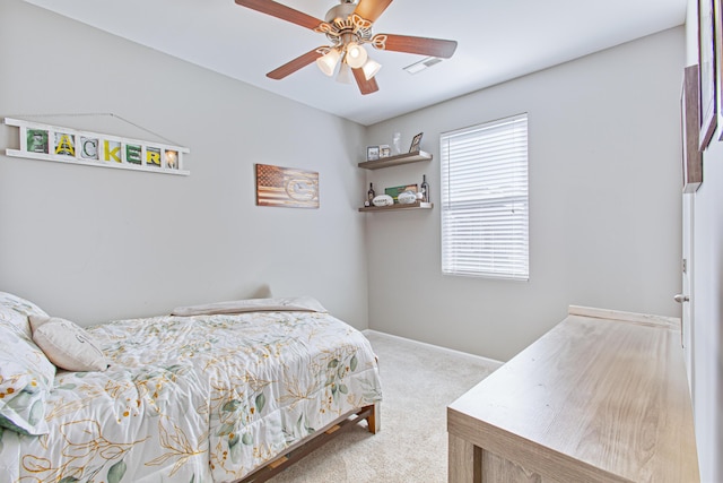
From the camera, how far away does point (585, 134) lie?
2568 millimetres

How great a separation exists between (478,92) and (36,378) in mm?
3622

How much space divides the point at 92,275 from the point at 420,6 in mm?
2784

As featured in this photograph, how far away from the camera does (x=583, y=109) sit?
257 centimetres

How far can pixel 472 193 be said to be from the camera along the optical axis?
3.23m

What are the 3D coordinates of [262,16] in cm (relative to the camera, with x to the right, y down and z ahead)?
(-64, -145, 209)

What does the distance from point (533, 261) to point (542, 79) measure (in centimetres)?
156

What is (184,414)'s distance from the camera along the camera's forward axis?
1.34 meters

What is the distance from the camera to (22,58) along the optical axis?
1985 mm

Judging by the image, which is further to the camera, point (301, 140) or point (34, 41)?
point (301, 140)

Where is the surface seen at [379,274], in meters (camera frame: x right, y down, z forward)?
(0.22, 0.41, 4.09)

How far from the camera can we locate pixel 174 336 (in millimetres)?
1959

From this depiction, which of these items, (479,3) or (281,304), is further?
(281,304)

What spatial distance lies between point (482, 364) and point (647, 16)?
293 cm

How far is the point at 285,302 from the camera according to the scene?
2.66m

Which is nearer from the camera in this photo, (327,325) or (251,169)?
(327,325)

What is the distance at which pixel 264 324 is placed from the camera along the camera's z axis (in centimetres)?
221

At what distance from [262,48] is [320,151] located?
4.34ft

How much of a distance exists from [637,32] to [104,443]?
3.75 m

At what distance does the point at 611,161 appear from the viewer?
246 cm

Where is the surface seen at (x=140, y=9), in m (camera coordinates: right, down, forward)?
(-1.40, -1.46, 2.05)

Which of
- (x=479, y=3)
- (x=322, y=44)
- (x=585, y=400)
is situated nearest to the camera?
(x=585, y=400)

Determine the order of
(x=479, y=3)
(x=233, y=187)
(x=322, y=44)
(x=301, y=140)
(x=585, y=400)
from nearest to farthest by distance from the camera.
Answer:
(x=585, y=400) < (x=479, y=3) < (x=322, y=44) < (x=233, y=187) < (x=301, y=140)
